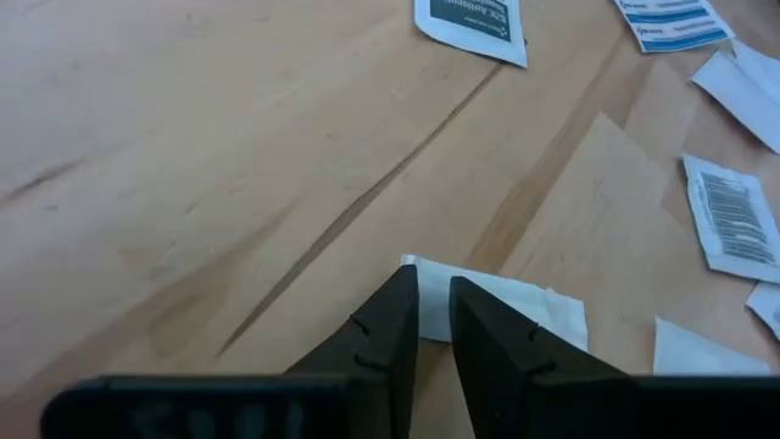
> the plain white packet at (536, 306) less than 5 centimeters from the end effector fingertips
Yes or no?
Yes
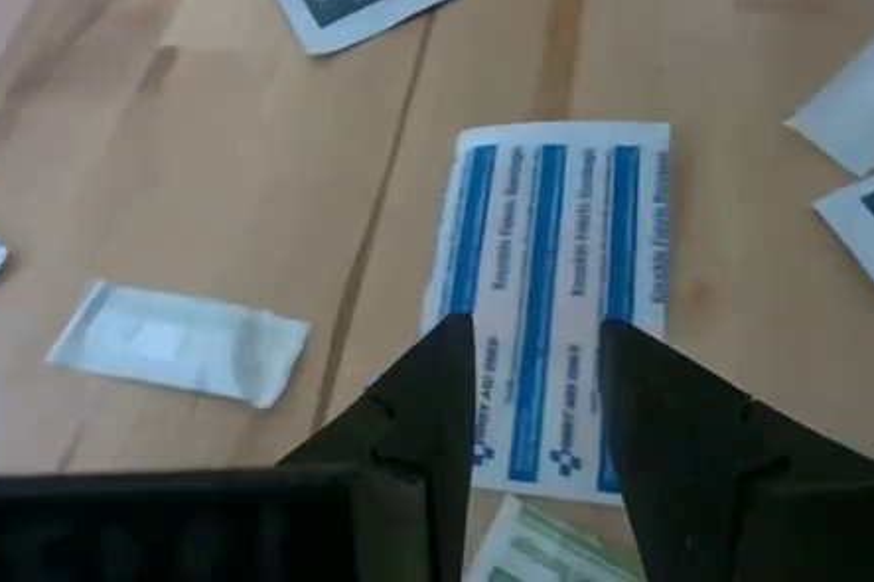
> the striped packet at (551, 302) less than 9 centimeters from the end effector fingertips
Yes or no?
Yes
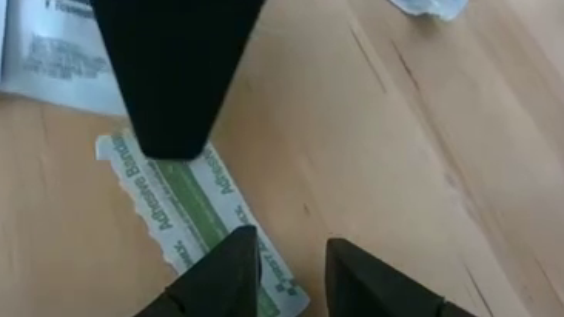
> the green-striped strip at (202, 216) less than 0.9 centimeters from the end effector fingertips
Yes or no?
No
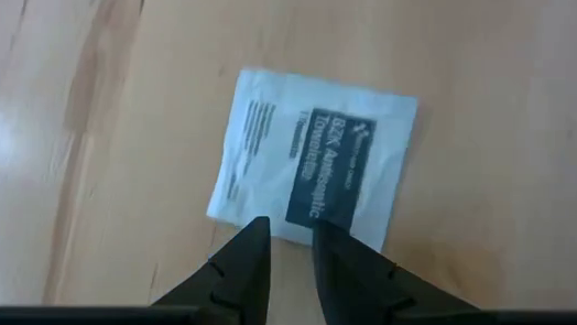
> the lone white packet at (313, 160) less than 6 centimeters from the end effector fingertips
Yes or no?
Yes
